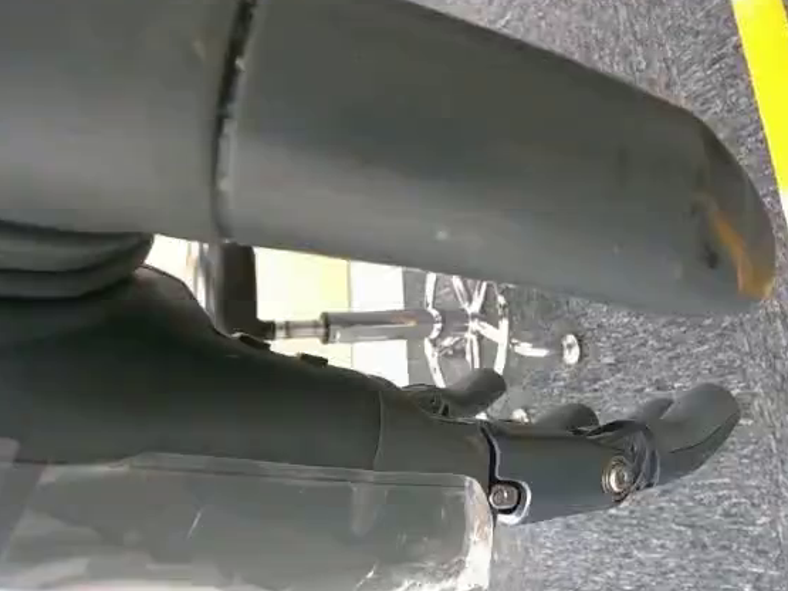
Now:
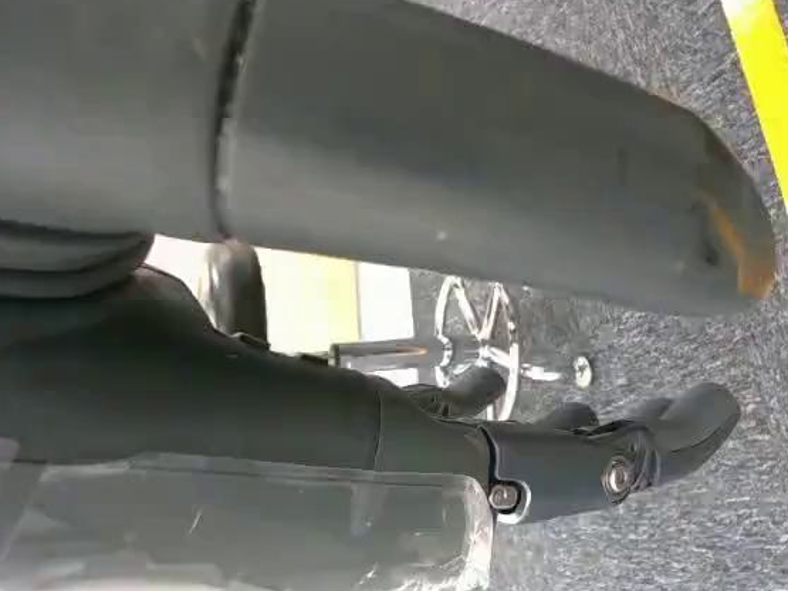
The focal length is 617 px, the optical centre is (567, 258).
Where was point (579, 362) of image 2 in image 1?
[568, 340]
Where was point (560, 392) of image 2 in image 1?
[547, 368]
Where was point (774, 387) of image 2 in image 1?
[759, 373]
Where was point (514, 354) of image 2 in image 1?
[503, 329]
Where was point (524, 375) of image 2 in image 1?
[513, 350]
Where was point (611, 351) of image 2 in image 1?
[600, 330]
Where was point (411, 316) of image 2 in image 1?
[401, 286]
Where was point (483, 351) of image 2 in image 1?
[473, 325]
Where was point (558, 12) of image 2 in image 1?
out of view
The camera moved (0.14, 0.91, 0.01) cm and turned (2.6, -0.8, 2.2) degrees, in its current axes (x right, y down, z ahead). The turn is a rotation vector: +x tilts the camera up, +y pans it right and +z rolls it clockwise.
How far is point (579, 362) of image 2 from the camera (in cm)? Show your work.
Same point in image 1: (568, 340)
Lens distortion: small
Corrected for the turn = (568, 340) rotated by (-2.6, 0.8, -2.2) degrees = (580, 368)
Parallax in y = 368 - 362 = 6 px, too small to triangulate
Estimated depth: about 91.6 cm
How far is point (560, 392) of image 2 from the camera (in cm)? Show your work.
Same point in image 1: (547, 368)
Lens distortion: small
Corrected for the turn = (547, 368) rotated by (-2.6, 0.8, -2.2) degrees = (560, 398)
Parallax in y = 398 - 392 = 6 px, too small to triangulate
Estimated depth: about 95.5 cm
